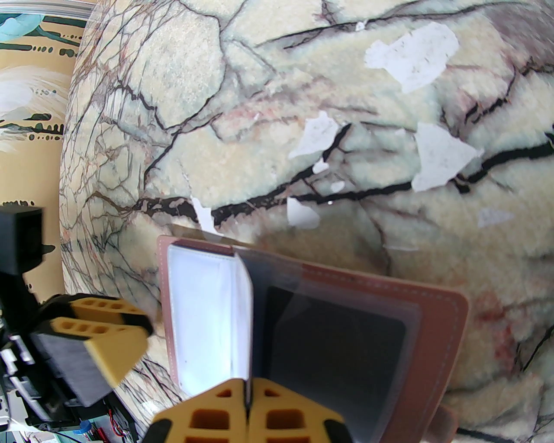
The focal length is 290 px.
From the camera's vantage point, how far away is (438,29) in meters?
0.062

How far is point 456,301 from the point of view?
0.063 metres

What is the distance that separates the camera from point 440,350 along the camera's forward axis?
63 millimetres

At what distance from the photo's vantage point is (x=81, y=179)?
32.9 centimetres

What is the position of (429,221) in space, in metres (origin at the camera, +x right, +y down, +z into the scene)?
(0.054, -0.001, 0.076)

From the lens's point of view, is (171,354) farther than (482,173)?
Yes

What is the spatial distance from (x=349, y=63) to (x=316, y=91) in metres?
0.018

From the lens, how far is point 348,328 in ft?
0.282

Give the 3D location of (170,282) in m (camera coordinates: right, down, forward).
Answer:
(-0.044, 0.032, 0.155)

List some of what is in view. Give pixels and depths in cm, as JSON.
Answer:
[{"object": "pink cover", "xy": [433, 310], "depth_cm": 6.6}]

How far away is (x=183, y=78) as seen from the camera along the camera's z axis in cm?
15.9

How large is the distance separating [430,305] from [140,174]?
19.5 centimetres

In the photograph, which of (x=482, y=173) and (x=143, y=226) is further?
(x=143, y=226)

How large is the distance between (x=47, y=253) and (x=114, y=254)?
17.14 inches

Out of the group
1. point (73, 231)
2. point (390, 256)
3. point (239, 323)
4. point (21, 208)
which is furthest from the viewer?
point (73, 231)

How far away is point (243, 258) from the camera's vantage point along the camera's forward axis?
4.76 inches

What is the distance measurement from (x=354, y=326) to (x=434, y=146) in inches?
2.43

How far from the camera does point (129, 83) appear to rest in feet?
0.713
